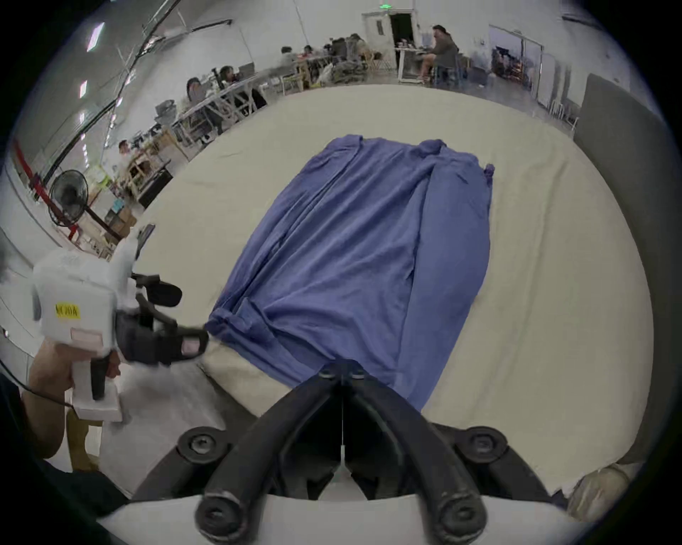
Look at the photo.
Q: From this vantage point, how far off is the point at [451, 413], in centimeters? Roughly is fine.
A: about 16 cm
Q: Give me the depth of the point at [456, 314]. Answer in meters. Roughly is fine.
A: about 0.21 m
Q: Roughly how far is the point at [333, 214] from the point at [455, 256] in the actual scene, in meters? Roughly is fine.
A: about 0.20 m
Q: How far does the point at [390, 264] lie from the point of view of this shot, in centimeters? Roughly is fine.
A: about 26 cm
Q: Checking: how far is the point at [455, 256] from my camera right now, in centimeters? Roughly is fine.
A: about 25 cm
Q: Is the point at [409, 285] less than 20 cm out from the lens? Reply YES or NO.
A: NO
